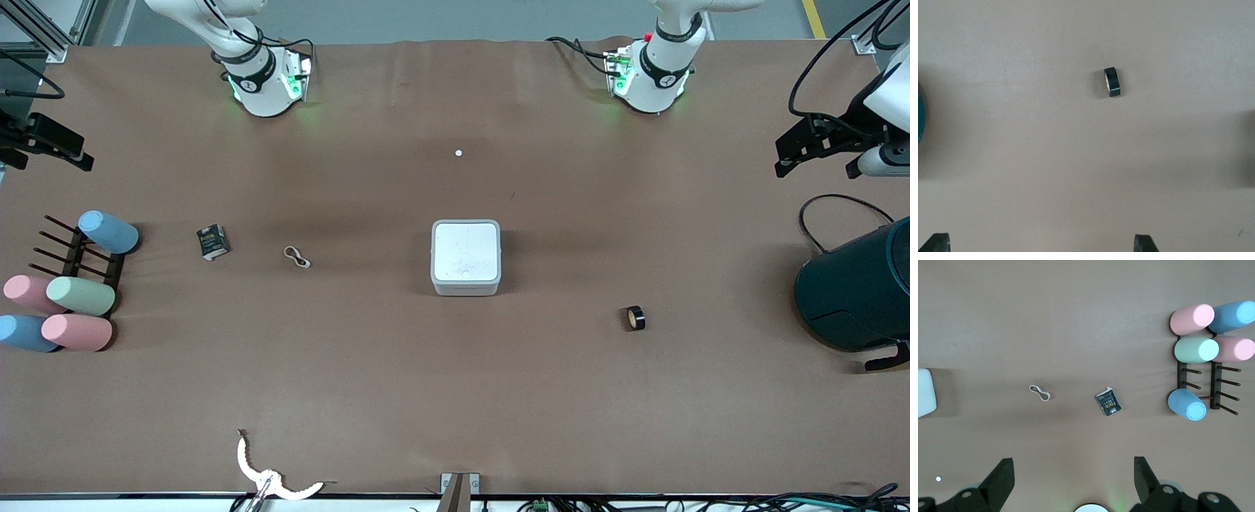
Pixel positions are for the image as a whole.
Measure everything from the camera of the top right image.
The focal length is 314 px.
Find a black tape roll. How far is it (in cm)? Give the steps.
Pixel: (1113, 81)
Edge pixels: (1109, 67), (1115, 95)
Size in pixels = √((1115 − 1109)² + (95 − 67)²) = 29 px
Physical size ≈ 5.4 cm
Distance from the camera = focal length × physical size ÷ size in pixels = 314 × 5.4 ÷ 29 = 58.5 cm
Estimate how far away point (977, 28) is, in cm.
61.0
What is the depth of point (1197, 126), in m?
0.620
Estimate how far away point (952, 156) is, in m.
0.646
